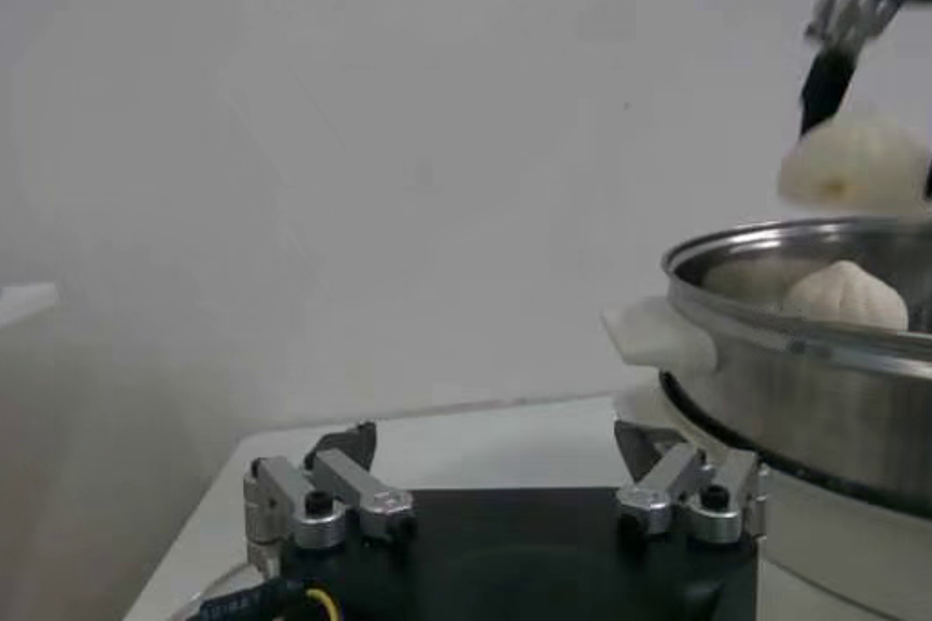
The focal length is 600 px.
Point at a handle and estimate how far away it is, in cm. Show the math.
Pixel: (656, 338)
Endpoints: (618, 354), (702, 328)
Span in the image = √((702 - 618)² + (354 - 328)²) = 88 px
Physical span ≈ 4.4 cm
Distance = focal length · physical span / span in the image = 600 · 4.4 / 88 = 30.0 cm
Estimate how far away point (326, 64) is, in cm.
59.9
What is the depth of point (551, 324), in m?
0.680
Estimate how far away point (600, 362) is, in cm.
69.4
